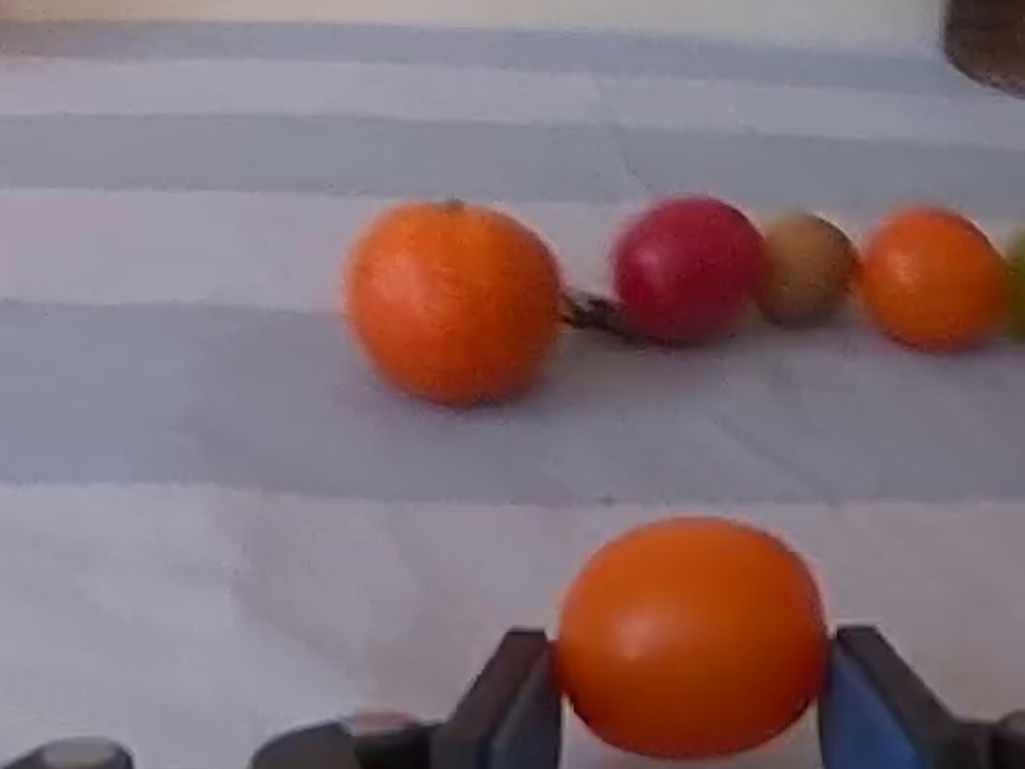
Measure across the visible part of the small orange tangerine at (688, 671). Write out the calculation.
True size ≈ 2.8 cm
Opposite edges: (678, 763), (705, 518)
Apparent size = √((705 − 678)² + (763 − 518)²) = 246 px
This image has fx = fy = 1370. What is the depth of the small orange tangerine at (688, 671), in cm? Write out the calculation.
Distance = focal length × true size ÷ apparent size = 1370 × 2.8 ÷ 246 = 15.6 cm
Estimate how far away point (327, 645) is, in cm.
18.8
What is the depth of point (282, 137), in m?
0.356
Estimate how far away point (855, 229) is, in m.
0.339
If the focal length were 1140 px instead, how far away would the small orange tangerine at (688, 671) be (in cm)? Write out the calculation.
Distance = focal length × true size ÷ apparent size = 1140 × 2.8 ÷ 246 = 13.0 cm
